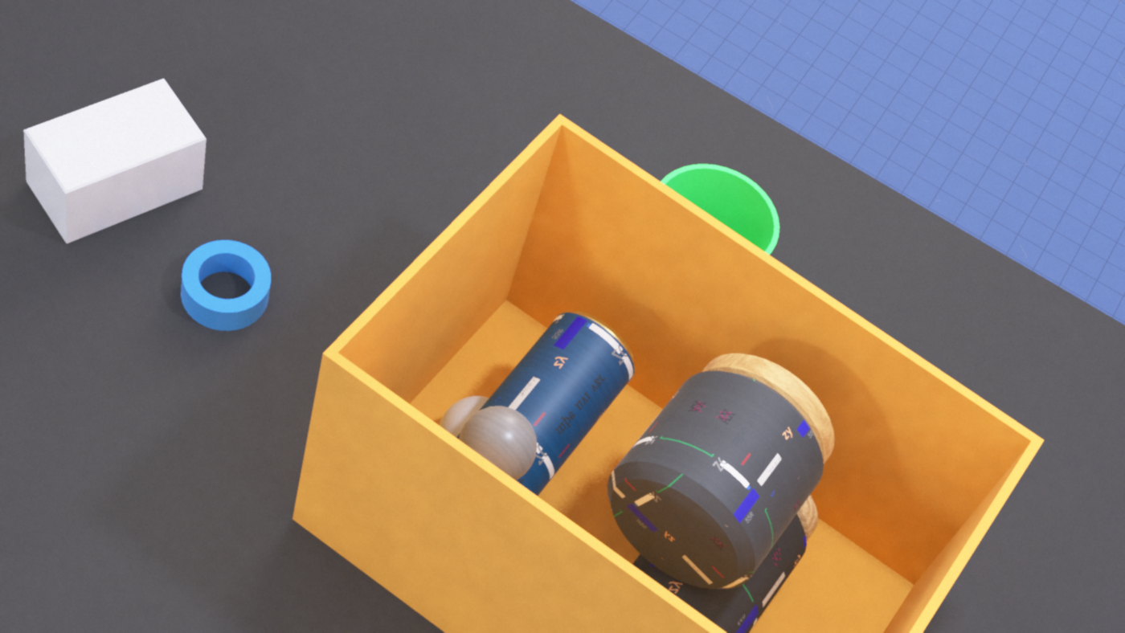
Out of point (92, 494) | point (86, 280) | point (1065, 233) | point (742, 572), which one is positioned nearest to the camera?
point (742, 572)

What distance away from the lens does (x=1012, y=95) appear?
87.70 inches

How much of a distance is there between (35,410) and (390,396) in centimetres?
25.5

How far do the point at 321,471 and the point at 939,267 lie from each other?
456 millimetres

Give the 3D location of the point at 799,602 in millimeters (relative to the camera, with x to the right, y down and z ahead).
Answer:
(133, 160, 1061)

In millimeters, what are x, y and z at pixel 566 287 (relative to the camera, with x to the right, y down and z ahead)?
(3, -17, 1090)

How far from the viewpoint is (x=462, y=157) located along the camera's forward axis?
1.190m

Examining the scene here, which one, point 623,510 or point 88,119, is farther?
point 88,119

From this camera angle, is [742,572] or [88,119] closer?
[742,572]

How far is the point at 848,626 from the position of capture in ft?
3.474

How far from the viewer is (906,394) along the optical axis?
3.208 feet

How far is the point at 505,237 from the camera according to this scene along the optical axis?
1.040 metres

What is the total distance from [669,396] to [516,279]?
11.3cm

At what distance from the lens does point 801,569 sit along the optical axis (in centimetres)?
107.2

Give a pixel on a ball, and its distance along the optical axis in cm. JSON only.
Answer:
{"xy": [501, 439], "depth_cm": 94.0}

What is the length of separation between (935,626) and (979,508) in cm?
12.3

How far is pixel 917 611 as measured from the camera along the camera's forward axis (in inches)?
35.97

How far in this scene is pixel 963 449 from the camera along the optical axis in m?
0.980
